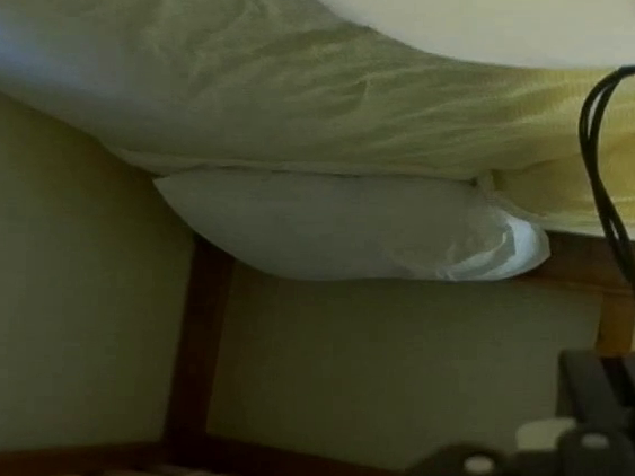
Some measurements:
Q: What's the camera-distance offset of the surface at (623, 331) beyond the surface at (447, 93), in cm?
A: The gap is 59 cm.
Q: Can you tell how far the surface at (396, 172) is from the camera, in cm?
A: Estimated at 132 cm.
Q: Between the surface at (335, 411) and the surface at (16, 301), what's closest to the camera?
A: I'd say the surface at (16, 301).
Q: How far is the surface at (61, 393) from where the picture was taken, in cm?
A: 157 cm from the camera.
Q: How far are the surface at (16, 301) and the surface at (623, 331) from each other, in cm?
A: About 108 cm, straight-line.
Q: Estimate depth: the surface at (290, 108). Give it in cm.
A: That's 111 cm.
Q: If I drew a straight line from the surface at (290, 108) to the surface at (335, 411), how long would it be, in cm?
A: Just about 83 cm.
